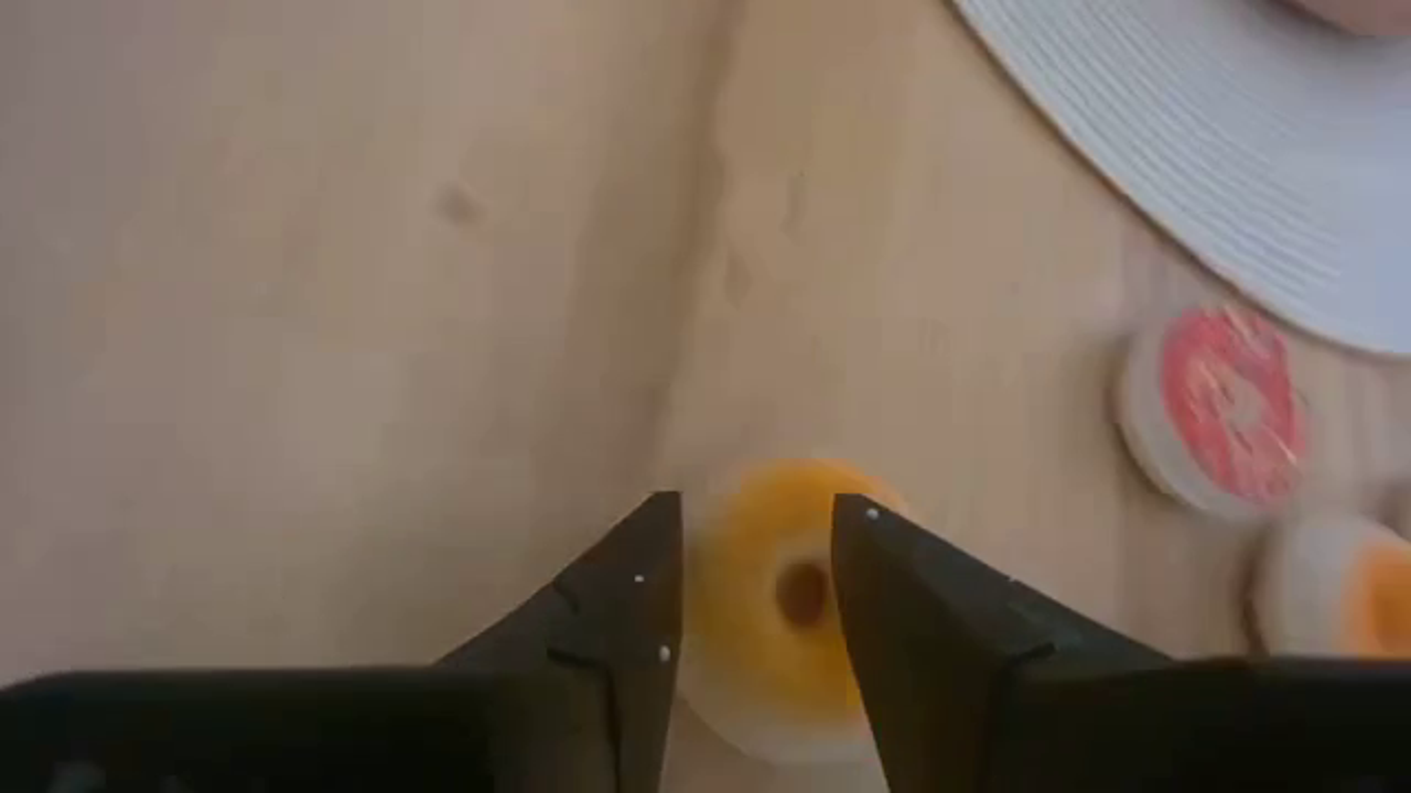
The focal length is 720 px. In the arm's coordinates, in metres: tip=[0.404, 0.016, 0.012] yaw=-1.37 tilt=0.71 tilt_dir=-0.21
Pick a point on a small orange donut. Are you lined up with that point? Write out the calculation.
Small orange donut: pixel (785, 606)
Where the gripper would land, going straight down: (753, 528)
Error right in the image ~ 0.005 m
Error up in the image ~ -0.012 m
Image right, in the arm's axes = (cos(yaw), sin(yaw)) = (cos(-1.37), sin(-1.37)) = (0.199, -0.980)
Image up, in the arm's axes = (-sin(yaw), cos(yaw)) = (0.980, 0.199)
Move = error right * image right + error up * image up = 0.005 * (0.199, -0.980) + (-0.012) * (0.980, 0.199) = (-0.011, -0.007) m
Goal = tip + move = (0.404, 0.016) + (-0.011, -0.007) = (0.393, 0.009) m
Distance to move = sqrt((-0.011)**2 + (-0.007)**2) = 0.013 m
Lined up (within 0.02 m)? 0.013 < 0.02, so yes
